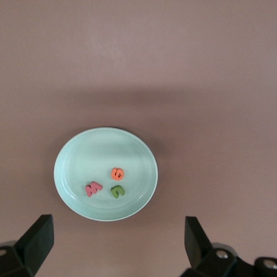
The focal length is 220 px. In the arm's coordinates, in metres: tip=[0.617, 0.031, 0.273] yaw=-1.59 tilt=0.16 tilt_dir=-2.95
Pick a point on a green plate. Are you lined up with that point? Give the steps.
Green plate: pixel (94, 156)
Going straight down, the gripper lands at: (123, 133)
Error right in the picture ≈ -0.058 m
Error up in the picture ≈ -0.049 m
Picture right, in the arm's axes = (cos(yaw), sin(yaw)) = (cos(-1.59), sin(-1.59)) = (-0.019, -1.000)
Picture up, in the arm's axes = (-sin(yaw), cos(yaw)) = (1.000, -0.019)
Move = error right × picture right + error up × picture up = -0.058 × (-0.019, -1.000) + (-0.049) × (1.000, -0.019) = (-0.048, 0.059) m
Target = tip + move = (0.617, 0.031) + (-0.048, 0.059) = (0.569, 0.090) m
Length of the move = √((-0.048)² + 0.059²) = 0.076 m
Lined up (within 0.02 m)? 0.076 ≥ 0.02, so no
